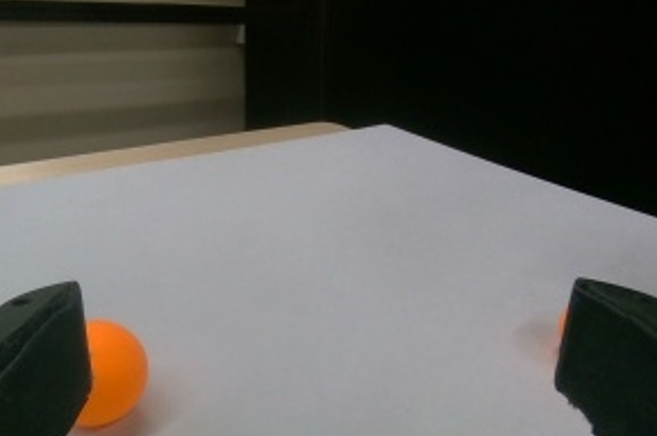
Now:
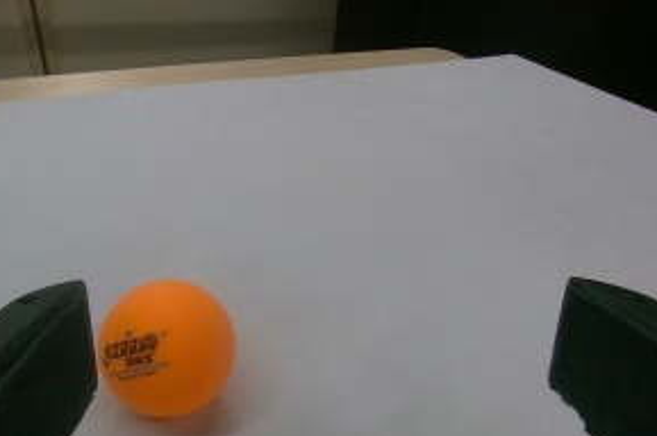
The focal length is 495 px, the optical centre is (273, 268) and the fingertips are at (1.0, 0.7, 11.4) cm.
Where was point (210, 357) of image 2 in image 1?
[125, 372]
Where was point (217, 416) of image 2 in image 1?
[134, 423]
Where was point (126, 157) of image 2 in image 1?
[51, 236]
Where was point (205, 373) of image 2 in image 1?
[122, 384]
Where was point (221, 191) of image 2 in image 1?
[139, 256]
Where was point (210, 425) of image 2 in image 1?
[131, 431]
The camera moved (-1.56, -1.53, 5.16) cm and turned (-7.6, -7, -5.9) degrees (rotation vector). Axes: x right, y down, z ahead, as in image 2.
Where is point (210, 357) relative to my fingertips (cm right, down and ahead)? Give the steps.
Match in image 1: (125, 372)
Lens distortion: small
With the camera's turn undone = (125, 372) rotated by (7.6, 7, 5.9) degrees = (185, 291)
Shift in y = 291 − 357 = -66 px
Pixels from centre = 291 − 268 = 23 px
Depth = (focal length × move down − pixels from centre × move ahead) ÷ shift = (495 × (-1.53) − 23 × 5.16) ÷ (-66) = (-757.35 − 118.68) ÷ (-66) = -876.03 ÷ (-66) = 13.3 cm
Right of the camera = (x − centre x) × depth ÷ focal length = (210 − 273) × 13.3 ÷ 495 = -1.7 cm
Down from the camera = (y − centre y) × depth ÷ focal length = (357 − 268) × 13.3 ÷ 495 = 2.4 cm
Offset = (right, down, depth) − fingertips = (-1.7, 2.4, 13.3) − (1.0, 0.7, 11.4) = (-2.7, 1.7, 1.9) cm
Would the fingertips close on that exact spot? no
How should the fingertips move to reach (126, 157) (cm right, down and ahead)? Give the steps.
Match in image 1: (51, 236)
Lens distortion: small
With the camera's turn undone = (51, 236) rotated by (7.6, 7, 5.9) degrees = (124, 153)
Shift in y = 153 − 157 = -4 px, too small to triangulate
Depth by eye ≈ 27.3 cm
Right of the camera = (x − centre x) × depth ÷ focal length = (126 − 273) × 27.3 ÷ 495 = -8.1 cm
Down from the camera = (y − centre y) × depth ÷ focal length = (157 − 268) × 27.3 ÷ 495 = -6.1 cm
Offset = (right, down, depth) − fingertips = (-8.1, -6.1, 27.3) − (1.0, 0.7, 11.4) = (-9.1, -6.8, 15.9) cm
Would the fingertips close on that exact spot? no
